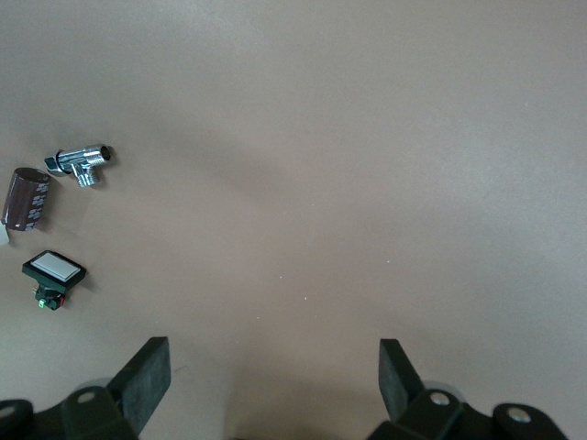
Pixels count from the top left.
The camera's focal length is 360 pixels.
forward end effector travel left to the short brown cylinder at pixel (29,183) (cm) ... 19
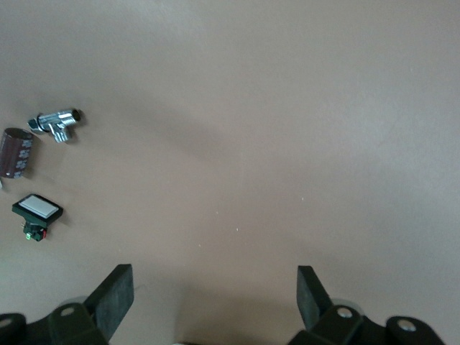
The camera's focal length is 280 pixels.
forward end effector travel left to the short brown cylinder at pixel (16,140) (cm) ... 19
